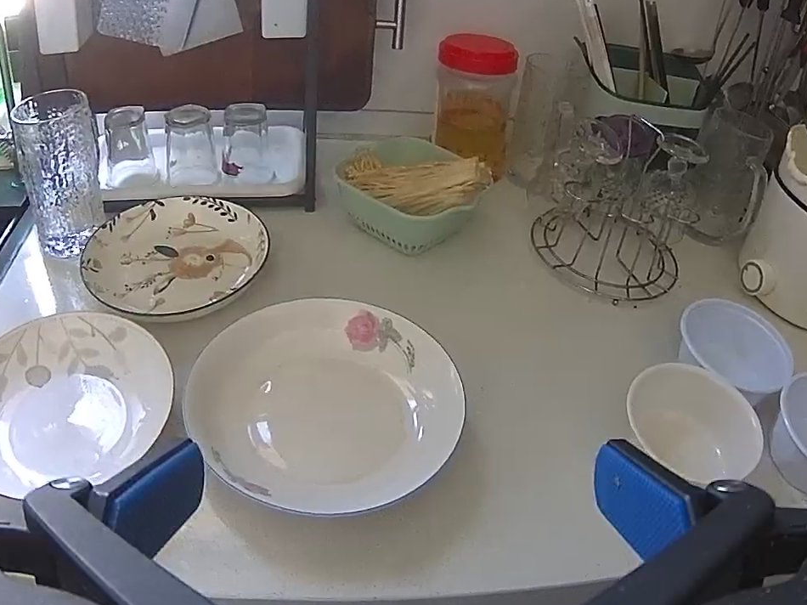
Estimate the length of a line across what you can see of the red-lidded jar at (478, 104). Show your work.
Actual size ≈ 8.3 cm
Endpoints: (437, 99), (509, 109)
Apparent size = sqrt((509 - 437)^2 + (109 - 99)^2) = 73 px
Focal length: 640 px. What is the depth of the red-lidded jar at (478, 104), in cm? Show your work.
Depth = focal length * actual size / apparent size = 640 * 8.3 / 73 = 72.8 cm
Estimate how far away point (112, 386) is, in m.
0.46
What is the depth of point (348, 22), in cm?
64.6
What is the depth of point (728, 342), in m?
0.56
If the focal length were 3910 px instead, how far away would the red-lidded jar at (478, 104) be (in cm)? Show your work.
Depth = focal length * actual size / apparent size = 3910 * 8.3 / 73 = 444.6 cm
